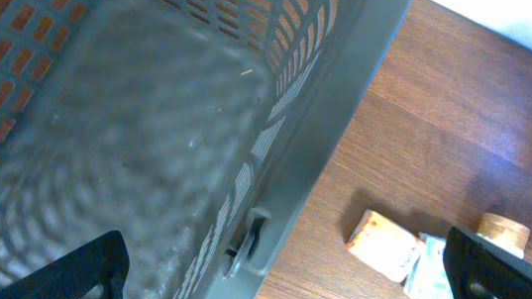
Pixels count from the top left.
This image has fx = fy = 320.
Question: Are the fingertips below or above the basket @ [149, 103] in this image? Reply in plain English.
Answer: The fingertips appear below the basket @ [149, 103] in the image.

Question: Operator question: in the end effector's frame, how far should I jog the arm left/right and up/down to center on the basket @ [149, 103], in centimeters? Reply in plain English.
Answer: Aligning the claw with the basket @ [149, 103] in the gripper's own frame takes 16.1cm left and 5.9cm down.

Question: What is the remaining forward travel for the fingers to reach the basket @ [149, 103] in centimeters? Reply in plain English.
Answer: Only counting the approach direction, the basket @ [149, 103] is forward of the fingertip plane by 27.6cm.

